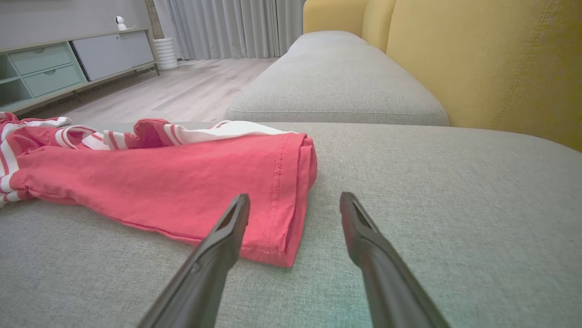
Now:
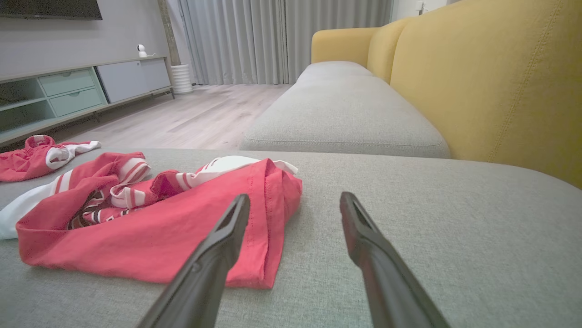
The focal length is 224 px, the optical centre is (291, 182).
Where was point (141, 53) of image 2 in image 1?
[120, 26]
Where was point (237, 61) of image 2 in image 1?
[224, 33]
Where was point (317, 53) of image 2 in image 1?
[309, 22]
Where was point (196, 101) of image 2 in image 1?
[182, 77]
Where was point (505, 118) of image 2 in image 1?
[511, 82]
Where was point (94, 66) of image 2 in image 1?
[70, 41]
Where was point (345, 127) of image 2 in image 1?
[338, 96]
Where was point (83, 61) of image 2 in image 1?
[57, 36]
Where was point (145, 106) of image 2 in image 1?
[128, 84]
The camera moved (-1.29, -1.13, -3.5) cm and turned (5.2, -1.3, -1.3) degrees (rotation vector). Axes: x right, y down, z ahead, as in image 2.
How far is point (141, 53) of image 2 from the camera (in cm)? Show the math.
In image 1: (120, 26)
Lens distortion: too large to triangulate
Depth ≈ 245.6 cm
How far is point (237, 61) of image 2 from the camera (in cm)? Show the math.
In image 1: (224, 33)
Lens distortion: small
With the camera's turn undone = (224, 33) rotated by (-5.2, 1.3, 1.3) degrees = (236, 60)
Shift in x = 236 − 237 = -1 px, too small to triangulate
Depth ≈ 353.1 cm
